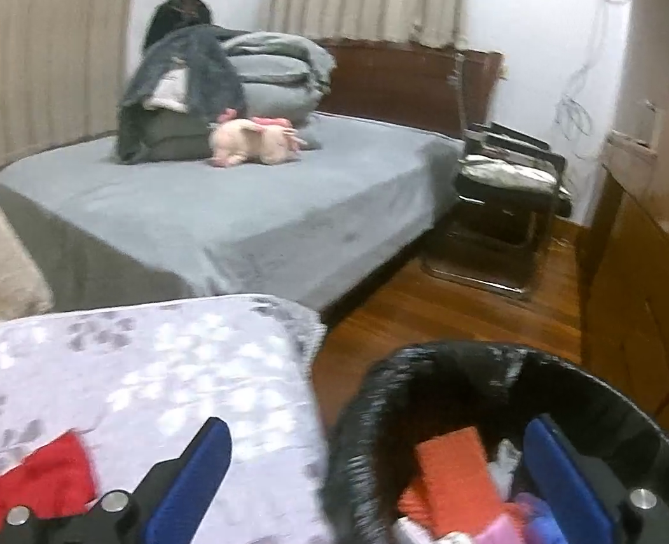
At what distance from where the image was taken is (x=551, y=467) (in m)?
0.08

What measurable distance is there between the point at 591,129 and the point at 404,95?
1.16 meters

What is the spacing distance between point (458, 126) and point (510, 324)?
135.6 cm

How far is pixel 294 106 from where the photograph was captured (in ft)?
4.44

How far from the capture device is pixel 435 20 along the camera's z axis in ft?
6.49

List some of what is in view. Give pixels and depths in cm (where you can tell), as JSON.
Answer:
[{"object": "grey bed", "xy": [226, 207], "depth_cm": 82.9}, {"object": "black-lined trash bin", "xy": [372, 449], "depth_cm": 24.5}, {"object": "pink plush toy", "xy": [251, 137], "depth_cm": 118.4}, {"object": "orange pack", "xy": [451, 481], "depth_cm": 31.1}, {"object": "black chair", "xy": [512, 195], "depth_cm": 133.4}, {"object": "red scrap", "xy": [22, 494]}]

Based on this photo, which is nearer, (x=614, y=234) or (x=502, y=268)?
(x=614, y=234)

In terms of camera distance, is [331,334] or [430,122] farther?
[430,122]

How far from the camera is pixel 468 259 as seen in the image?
5.623 feet

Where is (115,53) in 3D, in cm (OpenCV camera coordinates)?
(-150.4, -148.8, 202.2)

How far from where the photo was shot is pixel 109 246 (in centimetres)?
74.3

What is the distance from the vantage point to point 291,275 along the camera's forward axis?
90.4cm

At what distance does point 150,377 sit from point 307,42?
55.07 inches

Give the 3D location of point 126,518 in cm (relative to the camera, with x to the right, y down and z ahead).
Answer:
(-4.7, 5.1, 6.2)

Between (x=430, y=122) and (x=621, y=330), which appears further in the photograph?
(x=430, y=122)

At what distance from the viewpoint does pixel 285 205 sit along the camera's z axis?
897 millimetres

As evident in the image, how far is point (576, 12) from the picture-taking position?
158.5 centimetres

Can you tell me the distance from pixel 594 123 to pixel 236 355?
2.34 metres
